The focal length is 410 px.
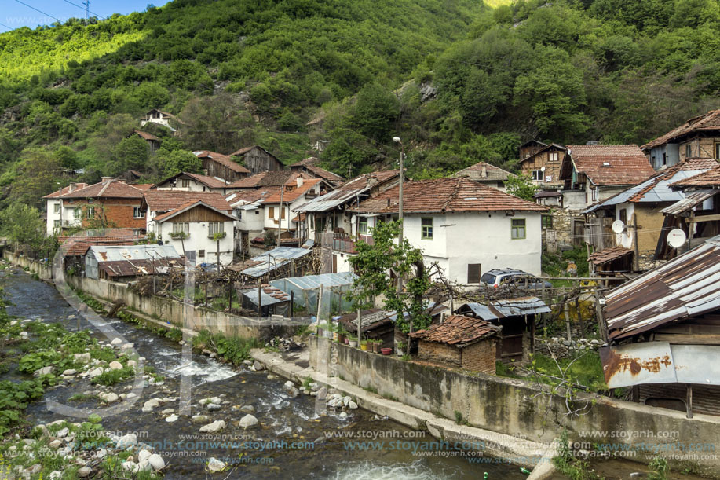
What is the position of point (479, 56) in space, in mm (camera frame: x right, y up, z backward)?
(14993, 23081, -51562)

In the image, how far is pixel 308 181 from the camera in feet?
121

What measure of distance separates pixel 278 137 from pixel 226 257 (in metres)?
45.1

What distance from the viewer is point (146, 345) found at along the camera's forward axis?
1938 centimetres

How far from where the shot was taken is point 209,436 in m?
11.1

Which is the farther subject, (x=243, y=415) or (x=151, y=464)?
(x=243, y=415)

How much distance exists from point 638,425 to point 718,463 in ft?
4.06

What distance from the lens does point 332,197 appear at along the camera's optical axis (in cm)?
3000

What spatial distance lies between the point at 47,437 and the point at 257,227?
1116 inches

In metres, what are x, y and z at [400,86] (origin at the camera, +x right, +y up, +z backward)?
(7.71, 29.06, -77.50)

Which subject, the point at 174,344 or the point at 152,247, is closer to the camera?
the point at 174,344

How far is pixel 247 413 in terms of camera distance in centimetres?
1252

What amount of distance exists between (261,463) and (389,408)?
3730mm

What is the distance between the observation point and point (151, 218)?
110 ft

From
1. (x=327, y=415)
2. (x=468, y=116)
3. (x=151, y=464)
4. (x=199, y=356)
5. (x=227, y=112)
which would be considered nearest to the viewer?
(x=151, y=464)

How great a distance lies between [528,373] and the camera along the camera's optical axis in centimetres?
1163

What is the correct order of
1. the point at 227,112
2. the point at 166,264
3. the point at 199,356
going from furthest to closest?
the point at 227,112, the point at 166,264, the point at 199,356

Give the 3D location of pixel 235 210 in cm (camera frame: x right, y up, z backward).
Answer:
(-1163, 280, -3847)

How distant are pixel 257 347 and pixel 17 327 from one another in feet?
41.3

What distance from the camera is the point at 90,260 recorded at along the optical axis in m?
28.1

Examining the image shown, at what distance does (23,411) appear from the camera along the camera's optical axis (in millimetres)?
12492

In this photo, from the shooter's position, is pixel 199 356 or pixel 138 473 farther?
pixel 199 356

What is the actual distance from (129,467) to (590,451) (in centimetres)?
1007
